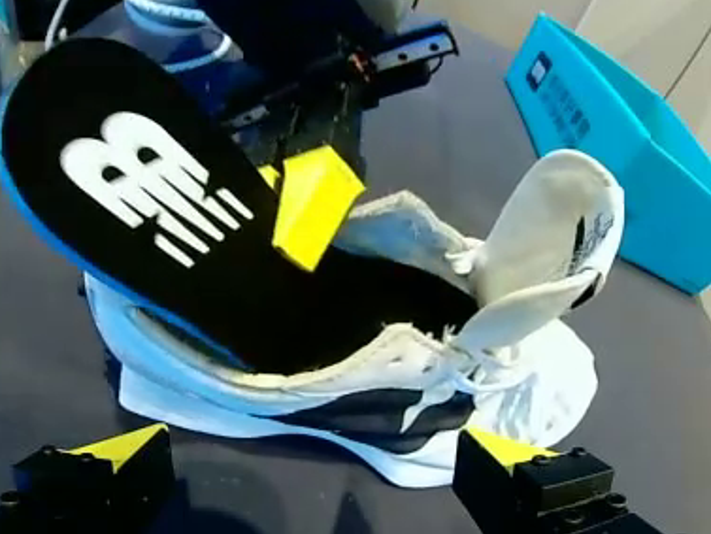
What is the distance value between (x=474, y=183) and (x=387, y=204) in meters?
0.252

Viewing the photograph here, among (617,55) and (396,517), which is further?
(617,55)

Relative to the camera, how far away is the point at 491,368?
5.99 inches

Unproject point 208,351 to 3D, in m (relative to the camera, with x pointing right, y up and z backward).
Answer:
(-0.051, -0.030, -0.130)

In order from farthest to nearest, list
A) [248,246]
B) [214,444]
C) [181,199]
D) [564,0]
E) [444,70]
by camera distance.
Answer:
[564,0], [444,70], [214,444], [248,246], [181,199]

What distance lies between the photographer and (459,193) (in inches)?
14.03

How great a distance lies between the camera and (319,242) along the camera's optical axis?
0.447 feet

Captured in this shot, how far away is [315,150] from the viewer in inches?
5.44

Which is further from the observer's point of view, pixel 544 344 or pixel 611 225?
pixel 544 344

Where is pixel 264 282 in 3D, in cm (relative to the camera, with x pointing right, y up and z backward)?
(-2.9, -0.5, -12.6)

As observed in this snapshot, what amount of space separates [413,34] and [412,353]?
0.132m

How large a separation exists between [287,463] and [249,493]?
2.6 centimetres

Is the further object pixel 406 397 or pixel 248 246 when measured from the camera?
pixel 406 397

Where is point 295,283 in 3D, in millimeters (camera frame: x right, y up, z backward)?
(-21, -6, -139)

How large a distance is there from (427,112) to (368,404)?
37.5 centimetres

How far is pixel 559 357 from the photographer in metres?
0.201

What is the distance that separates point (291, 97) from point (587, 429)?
30.4cm

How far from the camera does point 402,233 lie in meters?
0.161

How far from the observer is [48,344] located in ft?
0.581

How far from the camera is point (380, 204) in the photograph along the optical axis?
0.154 metres

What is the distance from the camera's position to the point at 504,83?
58.0 cm

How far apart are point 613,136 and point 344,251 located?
32.9 cm

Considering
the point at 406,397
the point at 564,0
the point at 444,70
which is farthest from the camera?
the point at 564,0
